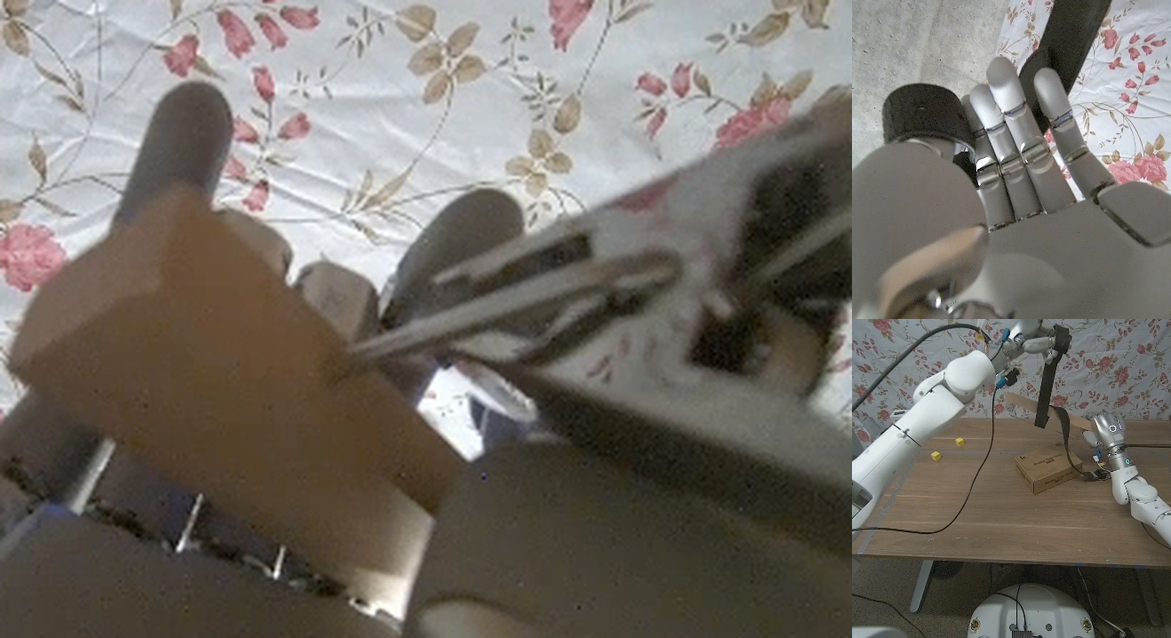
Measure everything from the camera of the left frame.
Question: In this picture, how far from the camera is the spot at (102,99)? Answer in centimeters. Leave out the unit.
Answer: 42.6

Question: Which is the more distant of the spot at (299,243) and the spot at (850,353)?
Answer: spot at (850,353)

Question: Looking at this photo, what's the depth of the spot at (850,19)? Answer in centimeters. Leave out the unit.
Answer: 54.1

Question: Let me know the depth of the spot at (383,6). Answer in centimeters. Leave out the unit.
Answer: 44.7

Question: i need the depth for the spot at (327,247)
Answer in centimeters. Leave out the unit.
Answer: 53.9

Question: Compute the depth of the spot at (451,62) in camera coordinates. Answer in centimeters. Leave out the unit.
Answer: 48.0

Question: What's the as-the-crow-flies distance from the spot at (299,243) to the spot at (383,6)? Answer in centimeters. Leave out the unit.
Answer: 16.7

